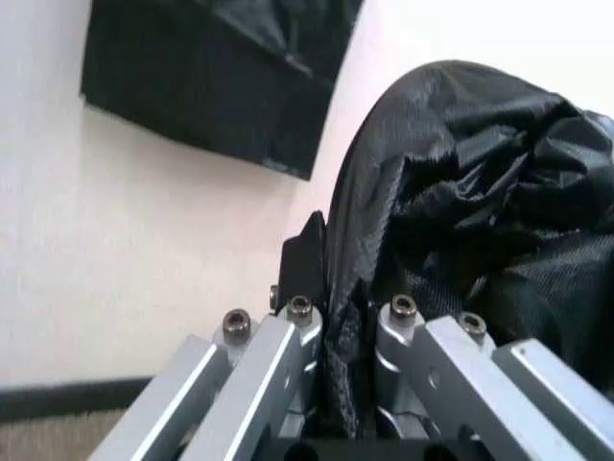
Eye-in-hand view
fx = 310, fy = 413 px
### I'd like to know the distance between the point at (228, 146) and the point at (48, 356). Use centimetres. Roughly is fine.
36 cm

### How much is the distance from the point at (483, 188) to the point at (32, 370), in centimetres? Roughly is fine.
60 cm

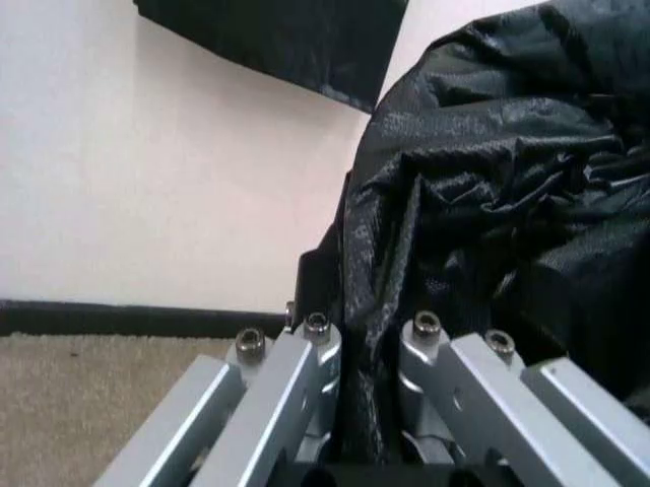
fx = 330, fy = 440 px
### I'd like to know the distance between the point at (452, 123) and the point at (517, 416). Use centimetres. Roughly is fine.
8 cm

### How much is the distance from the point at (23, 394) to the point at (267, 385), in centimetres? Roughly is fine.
56 cm

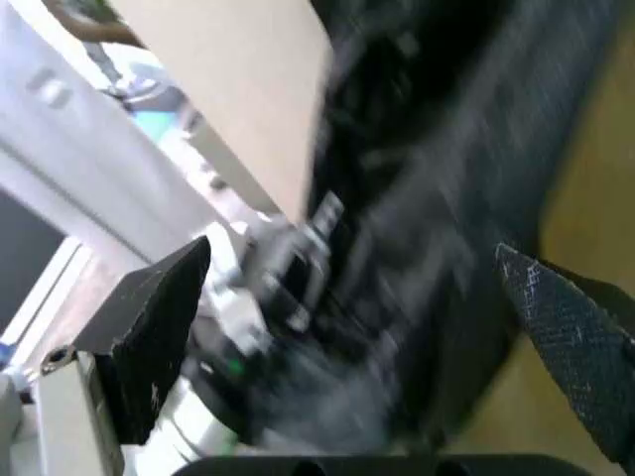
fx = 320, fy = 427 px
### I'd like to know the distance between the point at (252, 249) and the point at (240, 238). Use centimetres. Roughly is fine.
8 cm

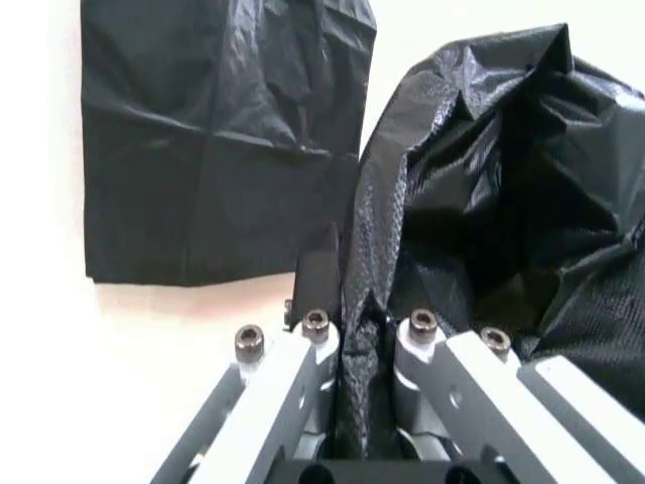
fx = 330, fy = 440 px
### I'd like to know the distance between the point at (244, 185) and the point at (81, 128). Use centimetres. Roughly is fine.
15 cm

